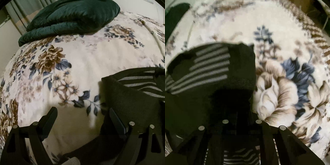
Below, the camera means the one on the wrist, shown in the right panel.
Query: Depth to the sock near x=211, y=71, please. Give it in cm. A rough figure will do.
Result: I'd say 17 centimeters.
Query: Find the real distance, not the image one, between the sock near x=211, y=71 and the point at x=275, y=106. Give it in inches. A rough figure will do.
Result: About 7 inches.
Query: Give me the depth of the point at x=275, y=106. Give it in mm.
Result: It's 168 millimeters away.
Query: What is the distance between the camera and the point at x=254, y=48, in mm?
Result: About 196 millimeters from the camera.
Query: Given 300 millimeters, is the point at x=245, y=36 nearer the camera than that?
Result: Yes
